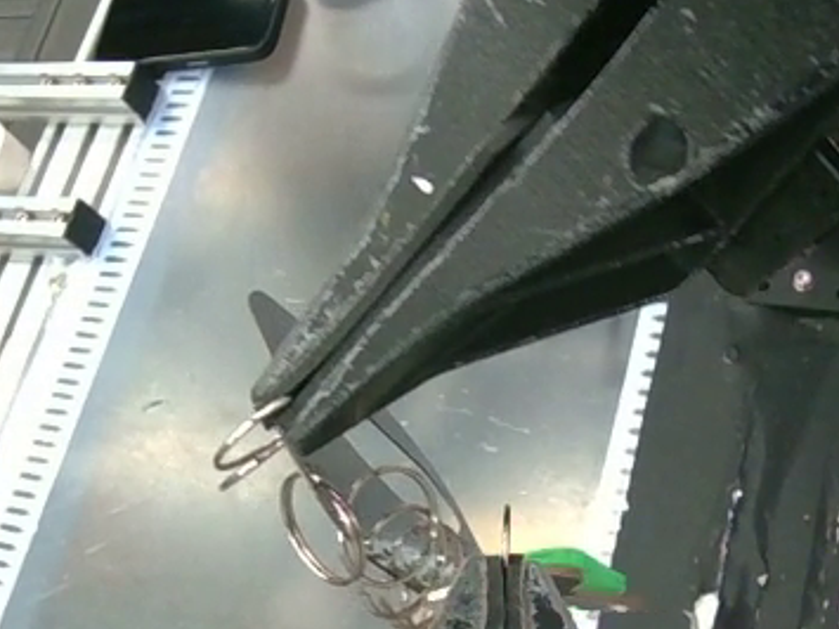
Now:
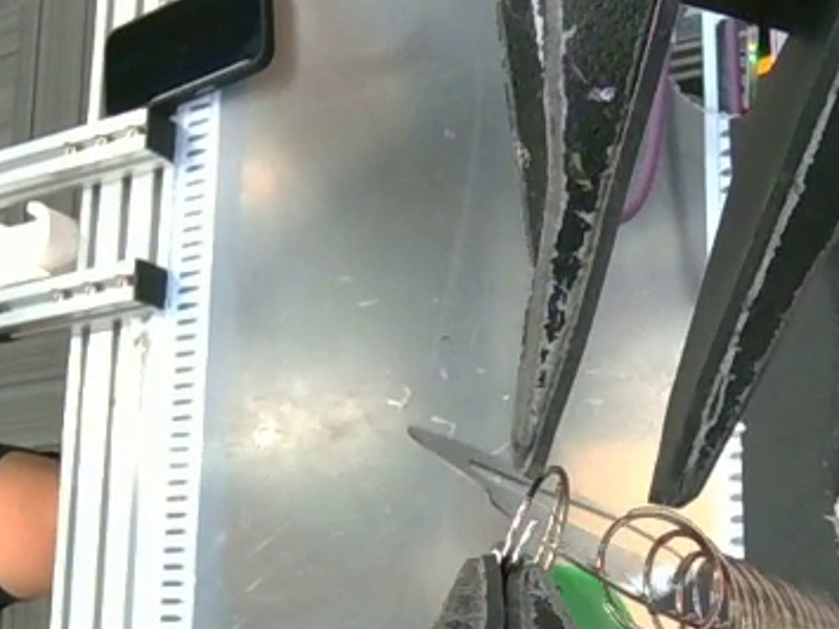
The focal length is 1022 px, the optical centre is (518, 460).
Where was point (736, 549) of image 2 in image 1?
[589, 624]
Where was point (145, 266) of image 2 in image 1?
[85, 209]
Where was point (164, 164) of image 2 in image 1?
[135, 121]
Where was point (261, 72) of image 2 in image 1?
[257, 62]
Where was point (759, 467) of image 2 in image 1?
[632, 549]
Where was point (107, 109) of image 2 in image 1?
[95, 55]
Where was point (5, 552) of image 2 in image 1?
out of view
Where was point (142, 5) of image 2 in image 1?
out of view
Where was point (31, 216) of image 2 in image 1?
out of view
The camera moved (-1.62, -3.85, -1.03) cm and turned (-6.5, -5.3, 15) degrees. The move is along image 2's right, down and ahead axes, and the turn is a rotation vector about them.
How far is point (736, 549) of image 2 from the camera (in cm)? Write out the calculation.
Match in image 1: (589, 624)
Lens distortion: small
Without the rotation = (589, 624) rotated by (6.5, 5.3, -15) degrees = (708, 473)
Shift in y = 473 - 549 = -76 px
Pixels from centre = 473 - 460 = 13 px
Depth = (focal length * move down - pixels from centre * move ahead) / shift = (1022 * (-3.85) - 13 * (-1.03)) / (-76) = (-3934.7 - (-13.39)) / (-76) = -3921.31 / (-76) = 51.6 cm
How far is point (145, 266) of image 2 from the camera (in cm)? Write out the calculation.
Match in image 1: (85, 209)
Lens distortion: small
Without the rotation = (85, 209) rotated by (6.5, 5.3, -15) degrees = (117, 205)
Shift in y = 205 - 266 = -61 px
Pixels from centre = 205 - 460 = -255 px
Depth = (focal length * move down - pixels from centre * move ahead) / shift = (1022 * (-3.85) - (-255) * (-1.03)) / (-61) = (-3934.7 - 262.65) / (-61) = -4197.35 / (-61) = 68.8 cm
